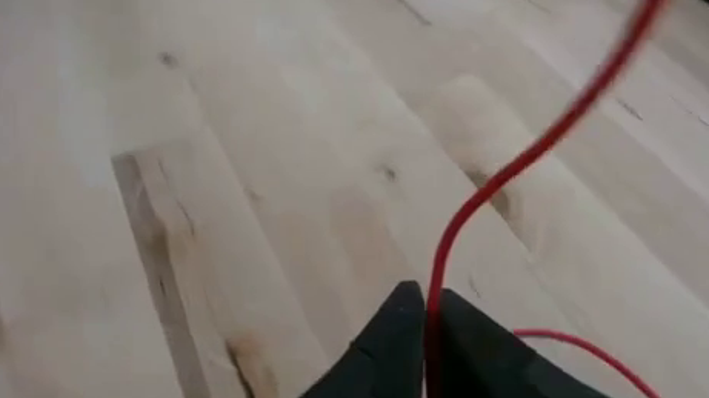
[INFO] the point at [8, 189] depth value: 204 millimeters.
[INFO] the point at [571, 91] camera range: 251 millimeters.
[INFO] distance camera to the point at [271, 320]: 169 millimeters.
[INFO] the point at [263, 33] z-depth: 276 millimeters.
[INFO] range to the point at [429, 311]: 93 millimeters.
